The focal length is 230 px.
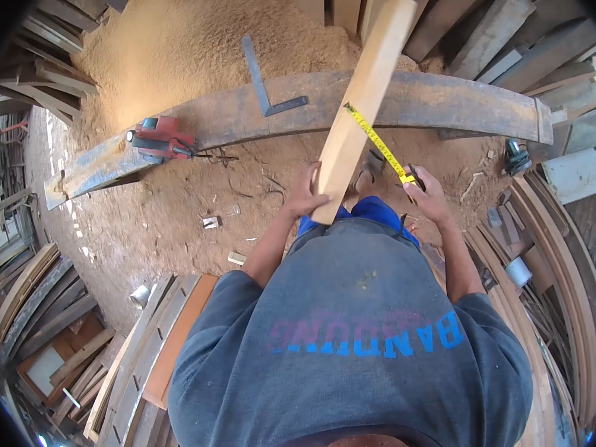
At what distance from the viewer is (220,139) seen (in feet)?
2.13

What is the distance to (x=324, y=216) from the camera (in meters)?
0.56

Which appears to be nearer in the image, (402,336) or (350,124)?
(402,336)

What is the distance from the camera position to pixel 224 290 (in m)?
0.35

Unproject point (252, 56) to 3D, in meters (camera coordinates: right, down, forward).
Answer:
(-0.143, -0.508, 0.553)

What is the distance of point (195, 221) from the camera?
150.3 centimetres

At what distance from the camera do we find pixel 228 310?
0.978 ft

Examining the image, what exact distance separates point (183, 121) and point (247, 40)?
336 mm

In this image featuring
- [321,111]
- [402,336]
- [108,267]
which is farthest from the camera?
[108,267]

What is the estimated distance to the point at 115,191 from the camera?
4.922 feet

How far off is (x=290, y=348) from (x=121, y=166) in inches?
36.77

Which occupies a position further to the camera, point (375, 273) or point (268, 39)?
point (268, 39)

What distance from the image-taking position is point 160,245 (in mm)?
1599

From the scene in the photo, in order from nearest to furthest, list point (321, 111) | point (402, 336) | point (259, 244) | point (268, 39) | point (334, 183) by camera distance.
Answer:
point (402, 336) < point (259, 244) < point (334, 183) < point (321, 111) < point (268, 39)

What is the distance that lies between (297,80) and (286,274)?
54.5 cm

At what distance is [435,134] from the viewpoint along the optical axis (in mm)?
1076

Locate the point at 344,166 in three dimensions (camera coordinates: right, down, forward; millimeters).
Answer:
(110, -134, 525)

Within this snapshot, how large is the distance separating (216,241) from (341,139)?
3.998 ft

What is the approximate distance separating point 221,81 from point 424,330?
1.04m

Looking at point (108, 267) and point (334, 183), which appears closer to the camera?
point (334, 183)

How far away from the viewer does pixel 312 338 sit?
0.21 meters

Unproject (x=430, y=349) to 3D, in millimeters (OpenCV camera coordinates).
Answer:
(132, 126, 177)

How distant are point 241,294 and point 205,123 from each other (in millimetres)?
552
